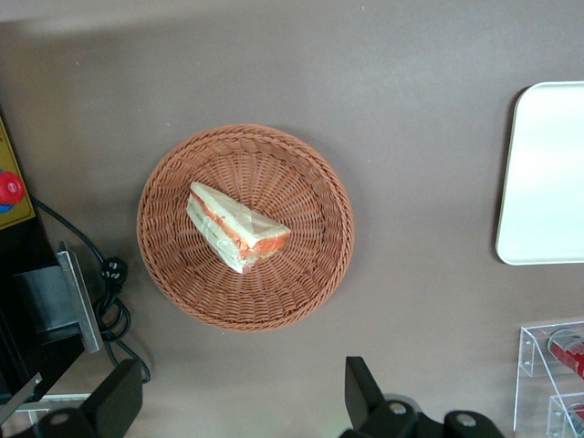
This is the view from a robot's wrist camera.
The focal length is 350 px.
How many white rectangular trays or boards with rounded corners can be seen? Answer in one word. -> One
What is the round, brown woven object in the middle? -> It is a wicker basket.
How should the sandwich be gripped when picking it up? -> Gently, without squashing it.
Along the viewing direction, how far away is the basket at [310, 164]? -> About 18.0 in.
